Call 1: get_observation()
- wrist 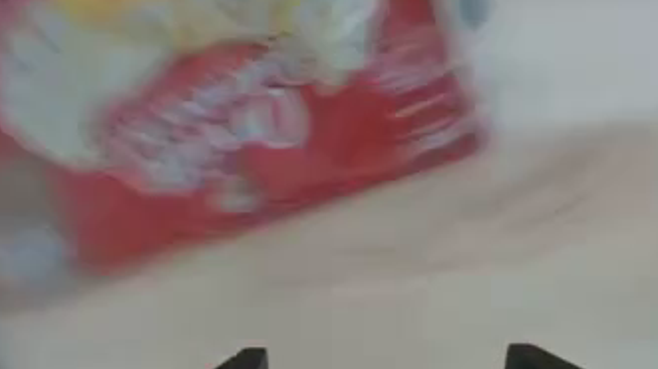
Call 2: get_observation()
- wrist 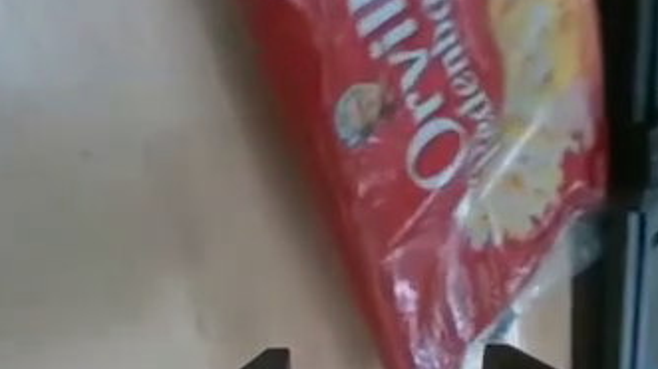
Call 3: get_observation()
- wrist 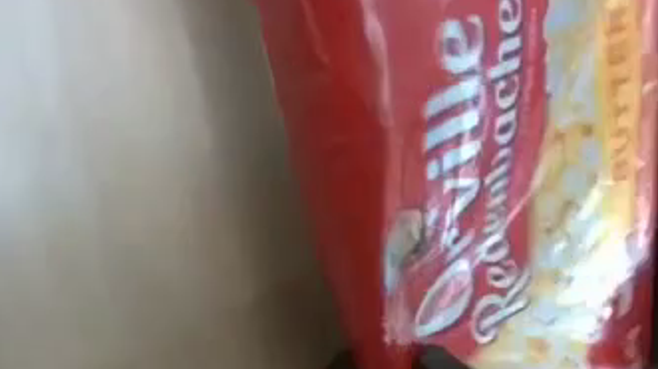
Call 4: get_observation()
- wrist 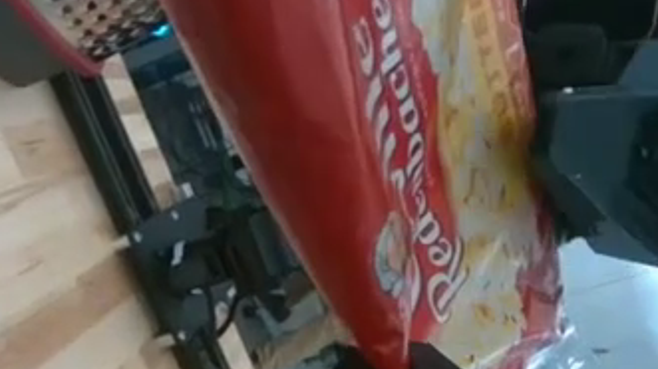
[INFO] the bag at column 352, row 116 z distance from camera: 3.4 in
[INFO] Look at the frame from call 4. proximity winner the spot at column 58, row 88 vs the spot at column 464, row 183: the spot at column 464, row 183
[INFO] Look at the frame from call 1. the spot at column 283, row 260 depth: 8.3 in
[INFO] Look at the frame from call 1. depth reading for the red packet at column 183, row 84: 7.8 in
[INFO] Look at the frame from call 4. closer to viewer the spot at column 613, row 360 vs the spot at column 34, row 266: the spot at column 34, row 266
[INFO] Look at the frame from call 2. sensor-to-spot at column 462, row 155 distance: 5.6 in
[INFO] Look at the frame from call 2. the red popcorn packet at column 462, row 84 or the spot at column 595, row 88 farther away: the spot at column 595, row 88
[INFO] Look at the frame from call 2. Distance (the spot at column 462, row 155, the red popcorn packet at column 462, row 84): 0.6 in
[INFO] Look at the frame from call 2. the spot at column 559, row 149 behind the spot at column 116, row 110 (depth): 2.7 in
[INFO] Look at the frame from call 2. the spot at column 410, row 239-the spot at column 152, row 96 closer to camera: the spot at column 152, row 96
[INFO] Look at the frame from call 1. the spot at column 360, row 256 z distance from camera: 8.3 in
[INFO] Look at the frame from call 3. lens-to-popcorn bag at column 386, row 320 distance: 3.4 in
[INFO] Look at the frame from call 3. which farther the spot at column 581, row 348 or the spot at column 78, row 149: the spot at column 581, row 348
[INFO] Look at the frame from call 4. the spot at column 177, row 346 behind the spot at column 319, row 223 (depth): 22.7 in
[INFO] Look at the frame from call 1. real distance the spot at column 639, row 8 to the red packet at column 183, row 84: 6.0 in
